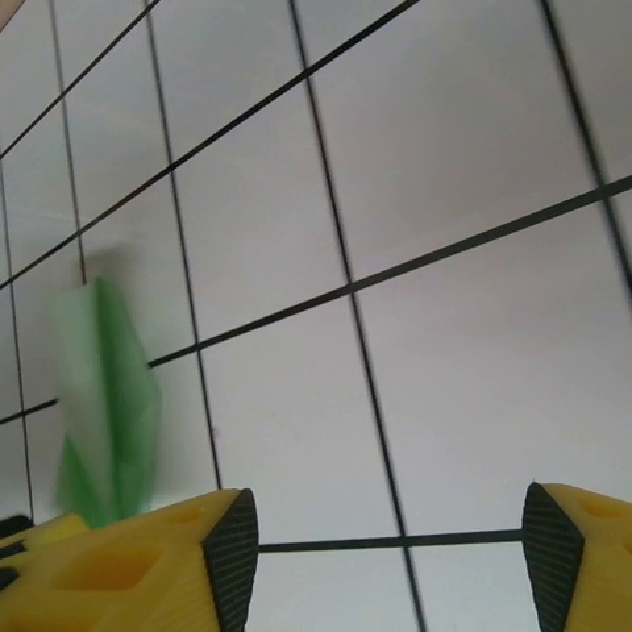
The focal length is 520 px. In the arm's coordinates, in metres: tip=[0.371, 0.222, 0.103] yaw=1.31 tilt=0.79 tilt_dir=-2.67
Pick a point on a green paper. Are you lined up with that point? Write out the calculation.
Green paper: pixel (107, 402)
Spot straight below the gripper: (545, 446)
Error right in the picture ~ -0.241 m
Error up in the picture ~ 0.010 m
Picture right, in the arm's axes = (cos(yaw), sin(yaw)) = (cos(1.31), sin(1.31)) = (0.258, 0.966)
Picture up, in the arm's axes = (-sin(yaw), cos(yaw)) = (-0.966, 0.258)
Move = error right * picture right + error up * picture up = -0.241 * (0.258, 0.966) + 0.010 * (-0.966, 0.258) = (-0.072, -0.230) m
Goal = tip + move = (0.371, 0.222) + (-0.072, -0.230) = (0.299, -0.008) m
Length of the move = sqrt((-0.072)**2 + (-0.230)**2) = 0.241 m
Lined up (within 0.02 m)? 0.241 >= 0.02, so no
